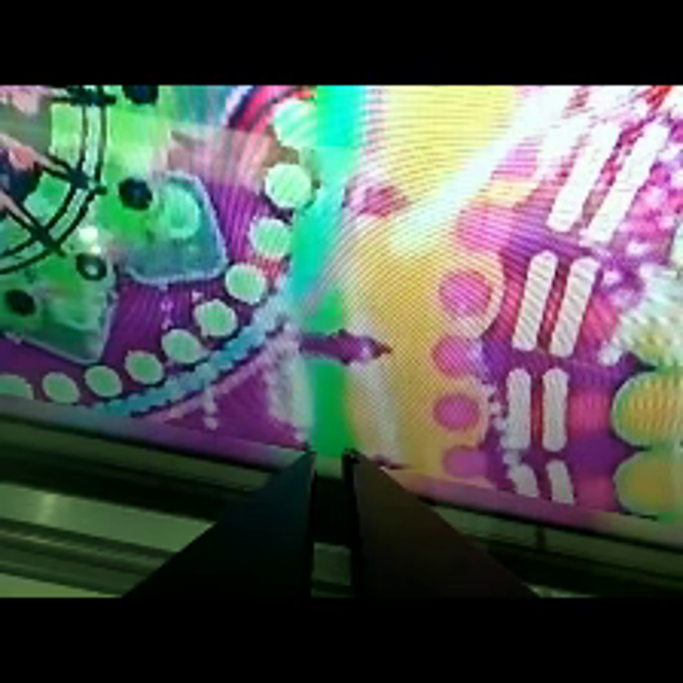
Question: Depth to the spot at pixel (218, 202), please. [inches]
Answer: Maybe 9.8 in.

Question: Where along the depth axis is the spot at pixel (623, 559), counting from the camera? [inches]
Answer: I'd say 12.3 in.

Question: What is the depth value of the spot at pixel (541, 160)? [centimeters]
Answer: That's 21.9 cm.

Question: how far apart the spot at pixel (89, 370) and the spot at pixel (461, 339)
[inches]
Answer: Looks like 6.1 in.

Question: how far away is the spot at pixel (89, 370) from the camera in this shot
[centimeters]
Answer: It's 31.0 cm away.

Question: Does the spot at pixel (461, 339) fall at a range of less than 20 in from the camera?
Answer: Yep

